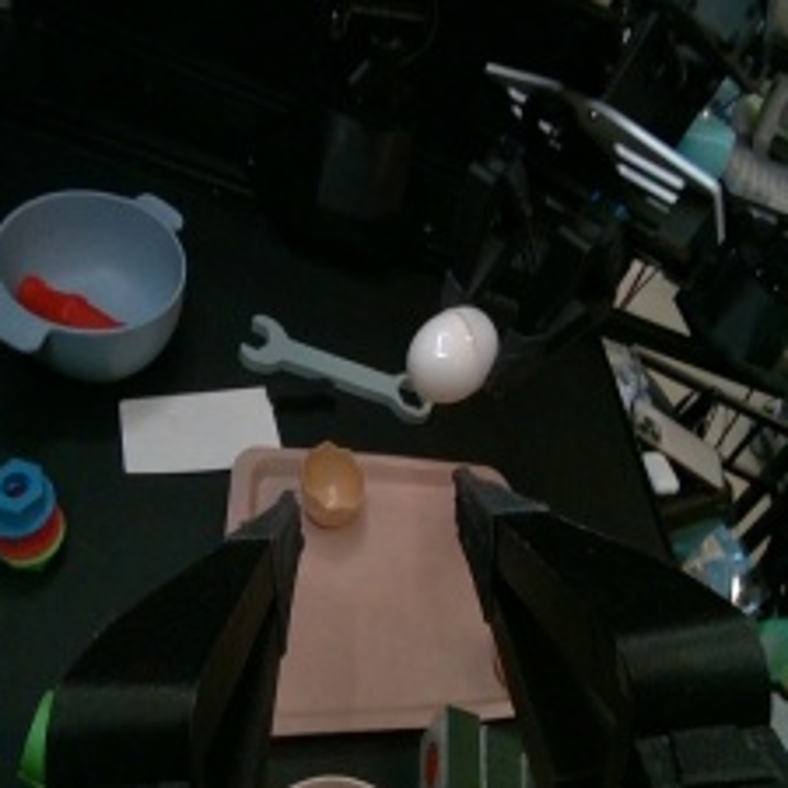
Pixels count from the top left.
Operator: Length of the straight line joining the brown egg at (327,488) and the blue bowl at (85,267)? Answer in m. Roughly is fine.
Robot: The distance is about 0.22 m.
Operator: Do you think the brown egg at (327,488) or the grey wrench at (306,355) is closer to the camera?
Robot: The nearer one is the brown egg.
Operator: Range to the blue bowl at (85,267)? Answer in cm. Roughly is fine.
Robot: Around 40 cm.
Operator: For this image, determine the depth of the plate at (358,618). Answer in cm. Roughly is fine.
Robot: Depth: 34 cm.
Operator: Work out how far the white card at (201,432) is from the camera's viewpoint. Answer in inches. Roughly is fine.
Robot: Approximately 15 in.
